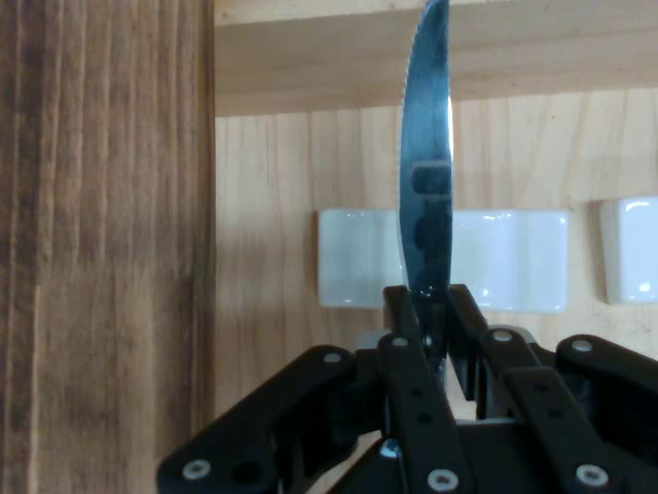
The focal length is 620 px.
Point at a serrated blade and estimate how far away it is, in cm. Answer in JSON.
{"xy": [426, 139], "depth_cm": 17.8}
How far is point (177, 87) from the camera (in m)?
0.187
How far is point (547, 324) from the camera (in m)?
0.266
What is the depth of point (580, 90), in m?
0.274
